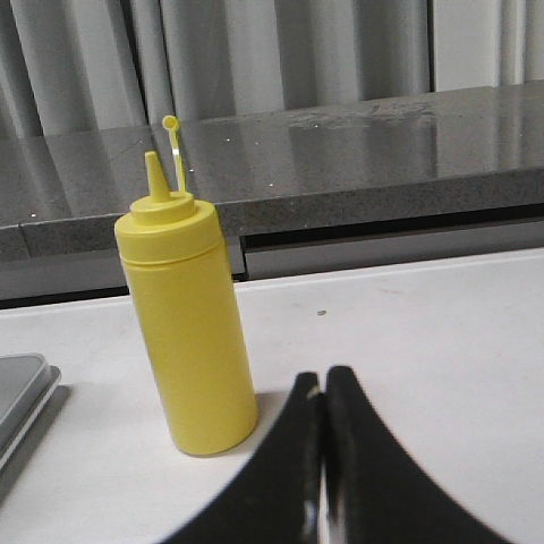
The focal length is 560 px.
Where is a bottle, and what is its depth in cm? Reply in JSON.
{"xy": [171, 244], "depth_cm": 31.5}
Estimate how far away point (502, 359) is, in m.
0.44
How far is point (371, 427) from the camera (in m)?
0.09
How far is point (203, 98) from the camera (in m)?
1.15
